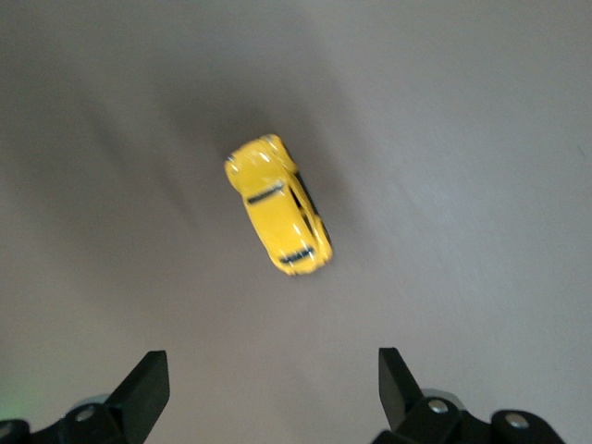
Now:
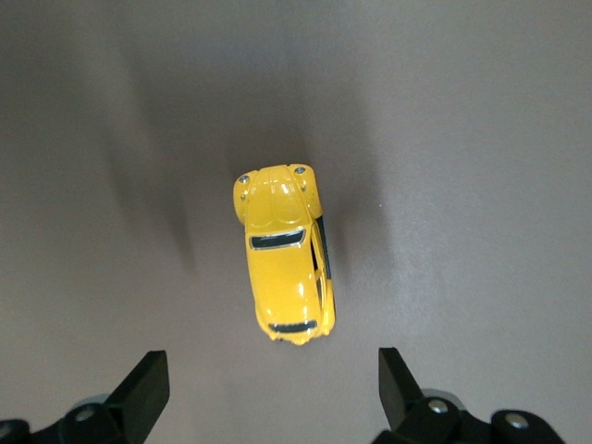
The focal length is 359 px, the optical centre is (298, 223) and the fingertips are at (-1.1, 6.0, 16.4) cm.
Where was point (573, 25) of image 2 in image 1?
out of view
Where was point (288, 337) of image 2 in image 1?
[296, 266]
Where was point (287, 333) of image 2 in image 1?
[294, 262]
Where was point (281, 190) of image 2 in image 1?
[259, 158]
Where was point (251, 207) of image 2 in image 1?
[241, 177]
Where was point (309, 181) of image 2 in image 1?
[278, 146]
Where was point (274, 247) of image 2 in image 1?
[264, 200]
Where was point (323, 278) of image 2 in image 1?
[309, 215]
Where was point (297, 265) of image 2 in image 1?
[285, 209]
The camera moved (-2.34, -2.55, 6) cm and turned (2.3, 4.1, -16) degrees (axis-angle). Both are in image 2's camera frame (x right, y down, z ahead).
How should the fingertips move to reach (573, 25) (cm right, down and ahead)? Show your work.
Same point in image 1: out of view, so can't triangulate
Depth by eye ≈ 18.2 cm
Right of the camera ≈ 14.1 cm
Down from the camera ≈ -10.1 cm
Offset = (right, down, depth) − fingertips = (14.1, -10.1, 18.2) − (-1.1, 6.0, 16.4) = (15.2, -16.1, 1.8) cm
Is that point where the fingertips would close? no
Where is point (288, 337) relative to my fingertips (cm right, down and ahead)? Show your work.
Same point in image 1: (296, 266)
Lens distortion: small
Without the rotation = (296, 266) rotated by (-2.3, -4.1, 16) degrees = (257, 275)
Disparity in y = 275 − 337 = -62 px
Pixels from centre = 275 − 223 = 52 px
Depth = (focal length × move down − pixels from centre × move ahead) / disparity = (359 × (-2.55) − 52 × 6) / (-62) = (-915.45 − 312) / (-62) = -1227.45 / (-62) = 19.8 cm
Right of the camera = (x − centre x) × depth / focal length = (288 − 298) × 19.8 / 359 = -0.6 cm
Down from the camera = (y − centre y) × depth / focal length = (337 − 223) × 19.8 / 359 = 6.3 cm
Offset = (right, down, depth) − fingertips = (-0.6, 6.3, 19.8) − (-1.1, 6.0, 16.4) = (0.5, 0.3, 3.4) cm
Is that point where the fingertips would close? no
